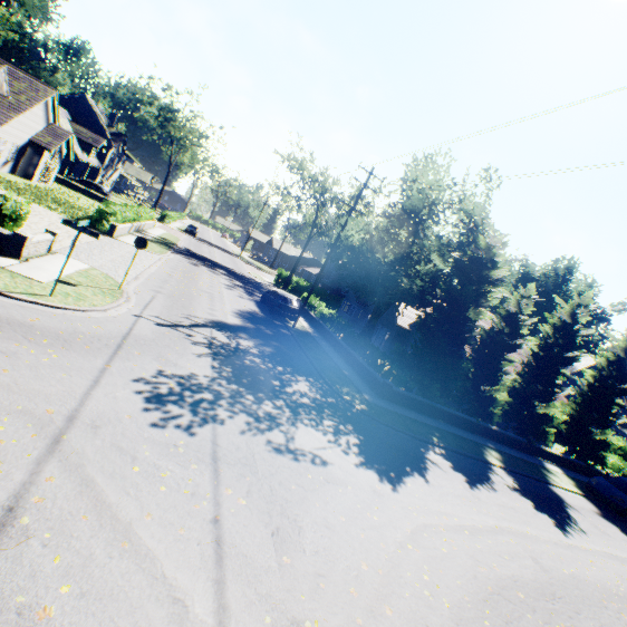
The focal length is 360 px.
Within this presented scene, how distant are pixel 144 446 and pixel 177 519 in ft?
5.59

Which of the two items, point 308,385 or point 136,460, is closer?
point 136,460

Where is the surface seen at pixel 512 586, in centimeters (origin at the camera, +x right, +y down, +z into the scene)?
(449, 611, 814)

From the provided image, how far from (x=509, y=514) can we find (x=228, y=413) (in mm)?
9936

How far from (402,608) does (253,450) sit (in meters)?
4.07

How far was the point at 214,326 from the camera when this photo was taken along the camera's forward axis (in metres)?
16.3

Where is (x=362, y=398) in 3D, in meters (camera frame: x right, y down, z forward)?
(2.22, 3.82, 16.20)

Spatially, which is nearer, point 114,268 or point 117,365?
point 117,365

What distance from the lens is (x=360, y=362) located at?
2081 cm

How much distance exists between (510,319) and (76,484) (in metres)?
21.3

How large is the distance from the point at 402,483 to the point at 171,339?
859cm

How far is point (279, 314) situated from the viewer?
25.3m

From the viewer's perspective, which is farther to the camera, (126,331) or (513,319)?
(513,319)

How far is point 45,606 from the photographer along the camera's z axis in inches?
154

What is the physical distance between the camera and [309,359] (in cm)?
1868

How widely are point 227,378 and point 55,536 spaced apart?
691 cm

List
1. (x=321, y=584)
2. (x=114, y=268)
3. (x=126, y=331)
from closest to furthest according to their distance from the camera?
1. (x=321, y=584)
2. (x=126, y=331)
3. (x=114, y=268)

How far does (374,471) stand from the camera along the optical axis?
1025cm

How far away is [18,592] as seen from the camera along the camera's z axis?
3.91 metres

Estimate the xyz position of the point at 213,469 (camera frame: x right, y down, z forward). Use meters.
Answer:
(-1.92, 3.01, 7.15)

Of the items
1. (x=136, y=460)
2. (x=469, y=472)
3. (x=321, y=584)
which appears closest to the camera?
(x=321, y=584)

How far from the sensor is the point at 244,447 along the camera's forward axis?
8340mm

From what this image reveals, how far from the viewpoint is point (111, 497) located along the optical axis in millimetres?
5488
